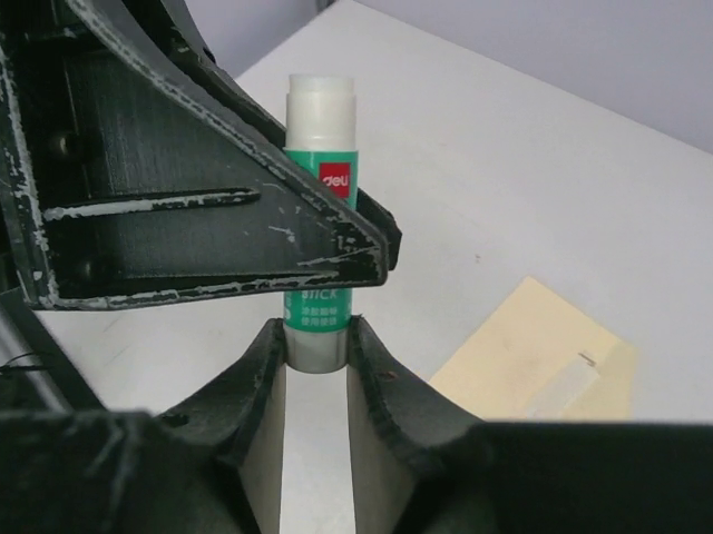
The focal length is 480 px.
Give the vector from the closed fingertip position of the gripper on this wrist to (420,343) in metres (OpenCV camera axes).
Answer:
(0.080, 0.063, 0.374)

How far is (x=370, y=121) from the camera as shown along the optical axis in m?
0.692

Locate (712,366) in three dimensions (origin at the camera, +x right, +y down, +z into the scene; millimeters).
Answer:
(344, 97, 487)

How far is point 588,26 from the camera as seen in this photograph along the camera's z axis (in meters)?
0.597

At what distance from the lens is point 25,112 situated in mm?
101

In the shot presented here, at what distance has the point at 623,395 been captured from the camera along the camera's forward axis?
479mm

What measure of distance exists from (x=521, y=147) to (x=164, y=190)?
1.985ft

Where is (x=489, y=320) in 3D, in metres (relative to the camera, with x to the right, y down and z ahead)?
(0.142, 0.058, 0.528)

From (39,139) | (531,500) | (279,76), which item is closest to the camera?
(531,500)

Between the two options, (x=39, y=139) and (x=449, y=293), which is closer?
(x=39, y=139)

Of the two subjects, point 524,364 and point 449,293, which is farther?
point 449,293

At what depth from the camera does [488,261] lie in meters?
0.565

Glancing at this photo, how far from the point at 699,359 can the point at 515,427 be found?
0.566 m

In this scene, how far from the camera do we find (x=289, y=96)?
11.9 cm

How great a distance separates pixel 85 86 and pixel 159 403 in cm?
47.5

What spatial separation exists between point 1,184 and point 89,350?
1.719ft

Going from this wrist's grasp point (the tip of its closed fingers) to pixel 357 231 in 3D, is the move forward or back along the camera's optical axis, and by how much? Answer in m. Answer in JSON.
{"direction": "back", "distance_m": 0.035}

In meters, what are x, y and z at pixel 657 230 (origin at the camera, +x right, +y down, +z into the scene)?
(0.340, -0.041, 0.566)

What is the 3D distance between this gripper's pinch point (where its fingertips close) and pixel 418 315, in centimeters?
40.0

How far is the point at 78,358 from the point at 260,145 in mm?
556

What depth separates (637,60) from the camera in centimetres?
58.7

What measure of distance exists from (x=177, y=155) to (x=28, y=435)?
93 mm

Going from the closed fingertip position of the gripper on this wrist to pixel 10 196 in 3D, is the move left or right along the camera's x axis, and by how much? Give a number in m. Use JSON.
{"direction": "left", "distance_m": 0.067}

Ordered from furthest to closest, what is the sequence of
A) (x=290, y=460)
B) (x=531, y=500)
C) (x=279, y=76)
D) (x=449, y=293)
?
(x=279, y=76) → (x=449, y=293) → (x=290, y=460) → (x=531, y=500)

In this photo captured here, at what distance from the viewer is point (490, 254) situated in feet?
1.870

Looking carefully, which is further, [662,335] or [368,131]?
[368,131]

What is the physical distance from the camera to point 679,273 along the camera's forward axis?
21.15 inches
